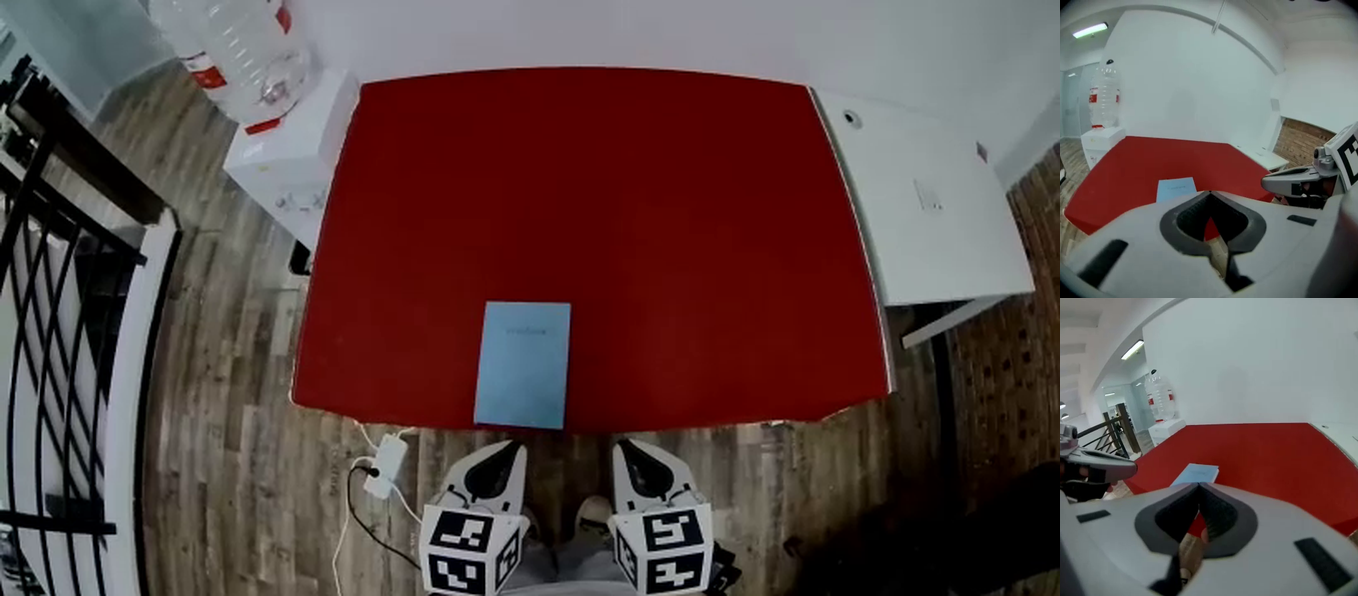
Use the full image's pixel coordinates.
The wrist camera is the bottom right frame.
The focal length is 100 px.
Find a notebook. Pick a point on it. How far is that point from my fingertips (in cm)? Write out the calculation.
Where the fingertips would meet: pixel (1189, 481), depth ≈ 10.7 cm
Notebook: pixel (1196, 473), depth ≈ 40.2 cm
Forward = object depth - fingertip depth = 40.2 - 10.7 = 29.5 cm
Right of the fingertips ≈ 0.9 cm
Down from the fingertips ≈ 11.4 cm
Distance = √(forward² + right² + down²) = √(29.5² + 0.9² + 11.4²) = 31.6 cm
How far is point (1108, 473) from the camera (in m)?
0.103
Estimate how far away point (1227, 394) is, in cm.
81.2
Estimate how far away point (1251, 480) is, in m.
0.322
